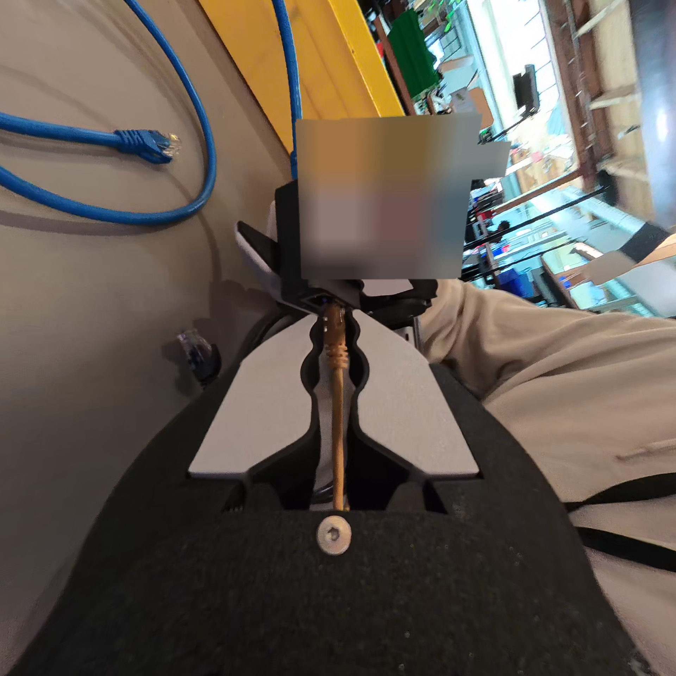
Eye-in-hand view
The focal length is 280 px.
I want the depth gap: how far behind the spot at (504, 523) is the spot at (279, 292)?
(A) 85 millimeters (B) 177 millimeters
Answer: A
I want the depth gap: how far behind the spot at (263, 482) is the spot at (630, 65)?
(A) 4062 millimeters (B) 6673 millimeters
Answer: A
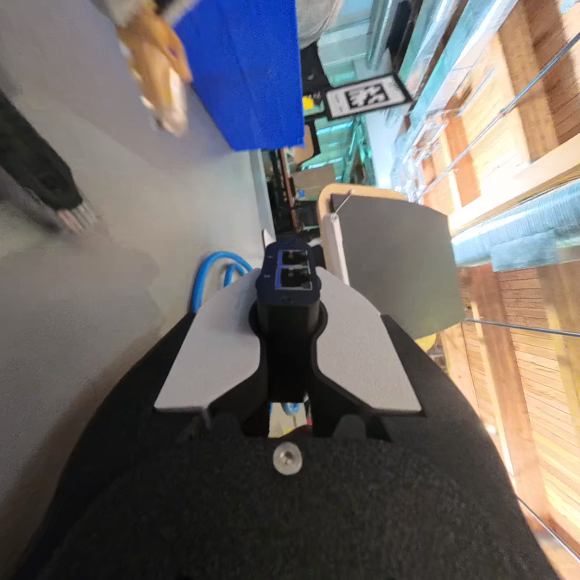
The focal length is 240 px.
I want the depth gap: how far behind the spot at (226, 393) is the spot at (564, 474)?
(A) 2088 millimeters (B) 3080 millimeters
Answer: B
